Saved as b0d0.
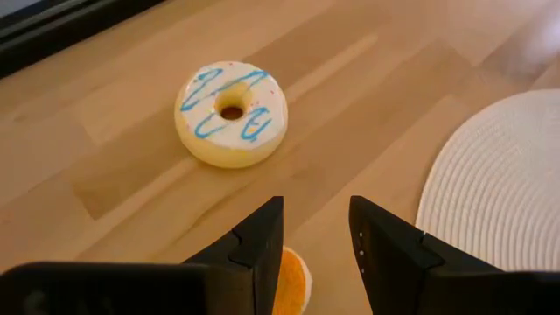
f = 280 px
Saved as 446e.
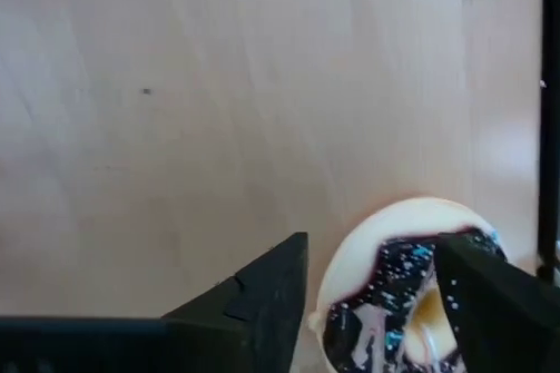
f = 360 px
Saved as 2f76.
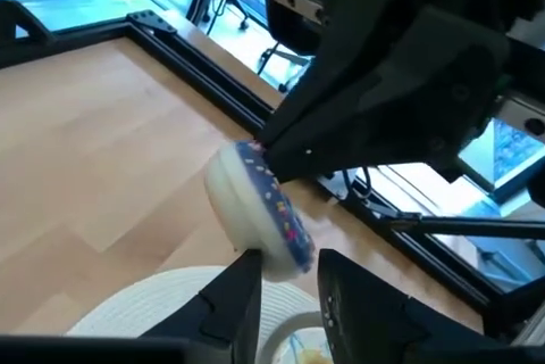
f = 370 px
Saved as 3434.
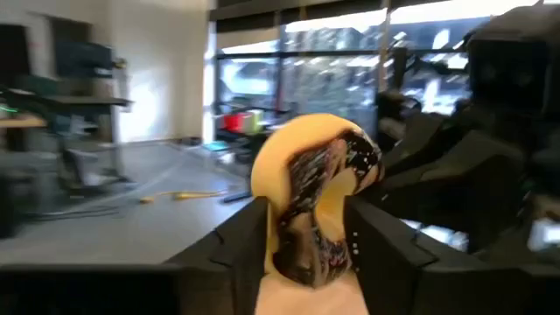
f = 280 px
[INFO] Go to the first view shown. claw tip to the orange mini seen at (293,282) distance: 8.6 cm
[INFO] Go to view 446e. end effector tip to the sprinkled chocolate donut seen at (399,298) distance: 2.0 cm
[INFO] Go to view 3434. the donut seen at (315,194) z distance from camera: 11.3 cm
